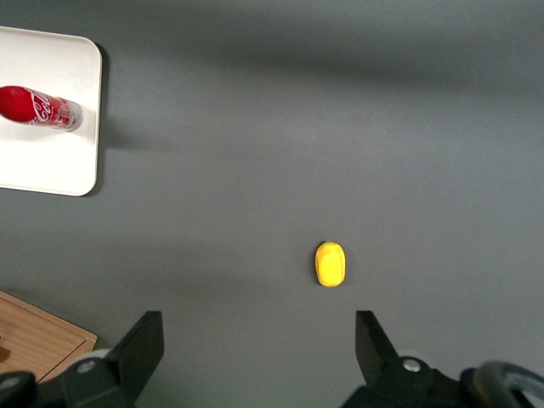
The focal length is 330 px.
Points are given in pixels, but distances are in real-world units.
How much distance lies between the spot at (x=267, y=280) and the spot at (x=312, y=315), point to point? Roughly 10.8 cm.
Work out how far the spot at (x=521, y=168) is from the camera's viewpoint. Roughly 58.3 cm.
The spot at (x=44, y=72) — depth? Roughly 54.7 cm.
